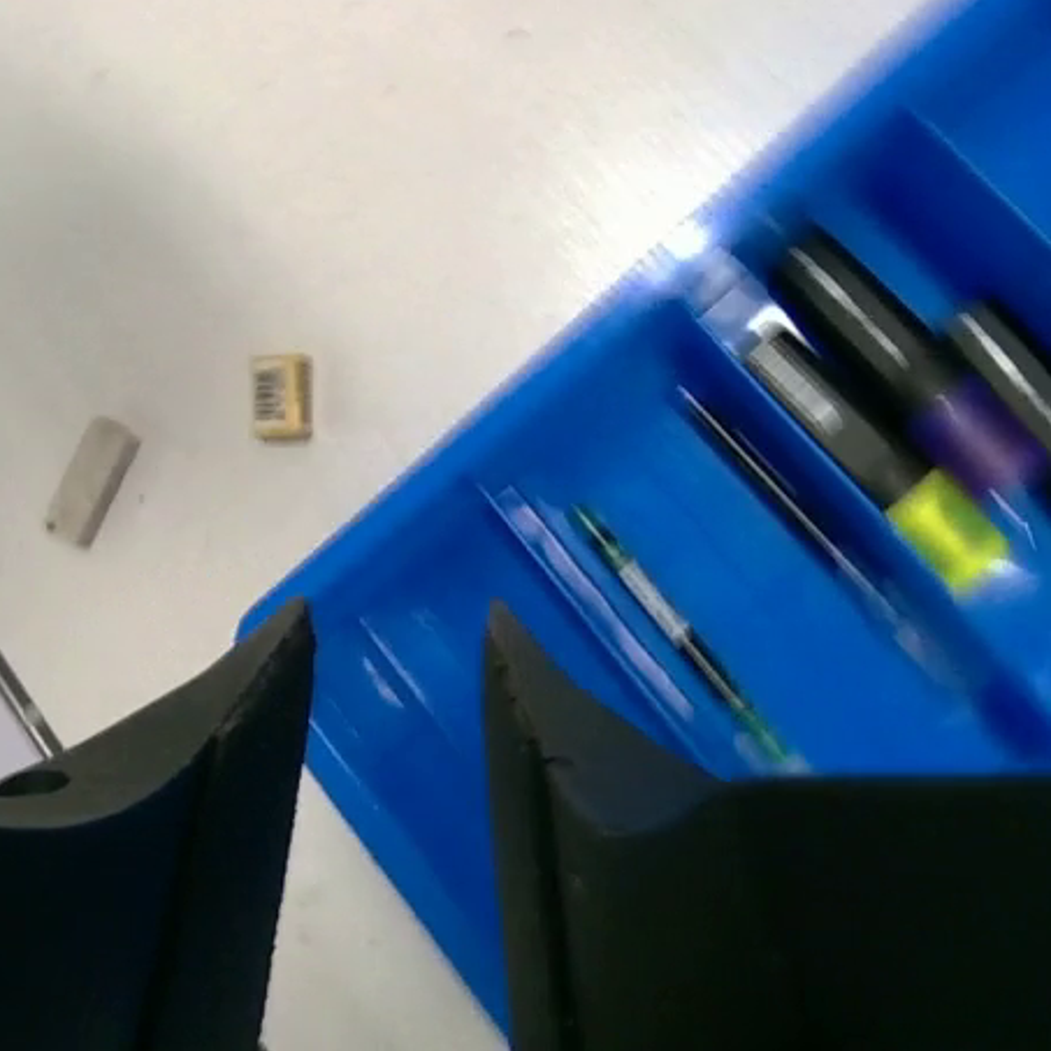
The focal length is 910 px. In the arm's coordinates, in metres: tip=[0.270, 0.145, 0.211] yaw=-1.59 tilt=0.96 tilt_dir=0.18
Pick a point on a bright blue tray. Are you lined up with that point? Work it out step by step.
Bright blue tray: at (994, 189)
Where the gripper would land, going straight down: (560, 587)
Offset right in the picture ≈ 0.129 m
Offset up in the picture ≈ 0.113 m
Picture right, in the arm's axes = (cos(yaw), sin(yaw)) = (cos(-1.59), sin(-1.59)) = (-0.019, -1.000)
Picture up, in the arm's axes = (-sin(yaw), cos(yaw)) = (1.000, -0.019)
Move = offset right * picture right + offset up * picture up = 0.129 * (-0.019, -1.000) + 0.113 * (1.000, -0.019) = (0.111, -0.131) m
Target = tip + move = (0.270, 0.145) + (0.111, -0.131) = (0.381, 0.014) m
Distance to move = sqrt(0.111^2 + (-0.131)^2) = 0.172 m
Lined up (within 0.02 m)? 0.172 >= 0.02, so no
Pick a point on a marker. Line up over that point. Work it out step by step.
Marker: at (622, 562)
Where the gripper would land, going straight down: (560, 587)
Offset right in the picture ≈ 0.023 m
Offset up in the picture ≈ 0.008 m
Picture right, in the arm's axes = (cos(yaw), sin(yaw)) = (cos(-1.59), sin(-1.59)) = (-0.019, -1.000)
Picture up, in the arm's axes = (-sin(yaw), cos(yaw)) = (1.000, -0.019)
Move = offset right * picture right + offset up * picture up = 0.023 * (-0.019, -1.000) + 0.008 * (1.000, -0.019) = (0.008, -0.023) m
Target = tip + move = (0.270, 0.145) + (0.008, -0.023) = (0.278, 0.122) m
Distance to move = sqrt(0.008^2 + (-0.023)^2) = 0.024 m
Already lined up (within 0.02 m)? 0.024 >= 0.02, so no
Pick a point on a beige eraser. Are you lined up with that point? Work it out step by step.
Beige eraser: at (281, 377)
Where the gripper would land, going straight down: (560, 587)
Offset right in the picture ≈ -0.110 m
Offset up in the picture ≈ 0.082 m
Picture right, in the arm's axes = (cos(yaw), sin(yaw)) = (cos(-1.59), sin(-1.59)) = (-0.019, -1.000)
Picture up, in the arm's axes = (-sin(yaw), cos(yaw)) = (1.000, -0.019)
Move = offset right * picture right + offset up * picture up = -0.110 * (-0.019, -1.000) + 0.082 * (1.000, -0.019) = (0.084, 0.108) m
Target = tip + move = (0.270, 0.145) + (0.084, 0.108) = (0.354, 0.253) m
Distance to move = sqrt(0.084^2 + 0.108^2) = 0.137 m
Lined up (within 0.02 m)? 0.137 >= 0.02, so no
